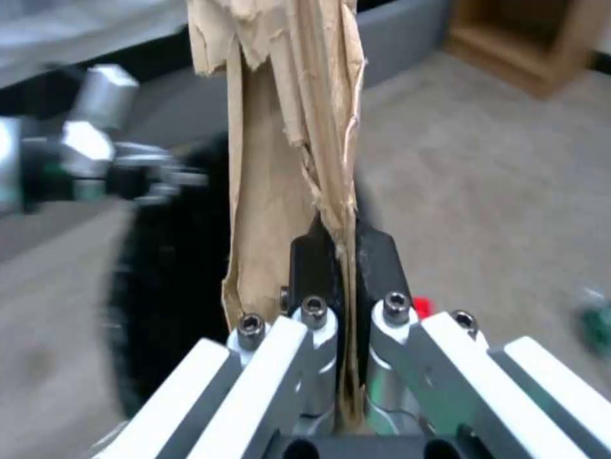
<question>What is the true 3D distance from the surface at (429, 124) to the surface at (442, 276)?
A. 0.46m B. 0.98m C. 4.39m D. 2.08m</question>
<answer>A</answer>
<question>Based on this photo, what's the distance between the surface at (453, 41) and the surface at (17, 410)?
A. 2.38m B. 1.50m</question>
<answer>B</answer>
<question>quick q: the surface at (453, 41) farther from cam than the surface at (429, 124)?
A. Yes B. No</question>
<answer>A</answer>
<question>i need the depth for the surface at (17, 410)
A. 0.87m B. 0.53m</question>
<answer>B</answer>
